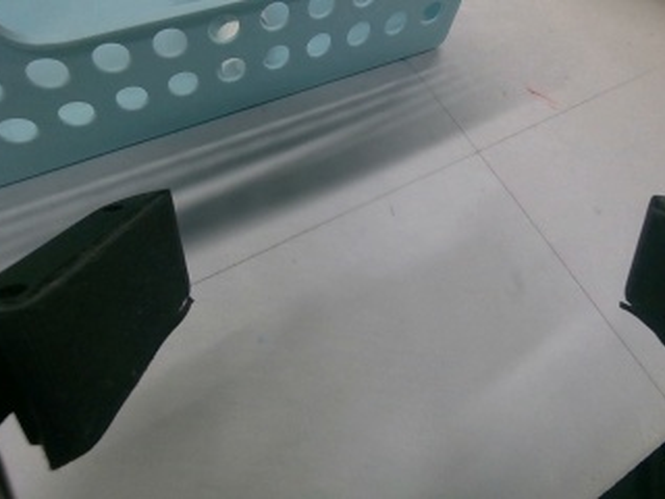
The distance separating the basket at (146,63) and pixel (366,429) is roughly 11.8 centimetres.
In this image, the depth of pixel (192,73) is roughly 14.0 centimetres.
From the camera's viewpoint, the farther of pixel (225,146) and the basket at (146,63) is pixel (225,146).
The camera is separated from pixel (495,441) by 12.2 centimetres.
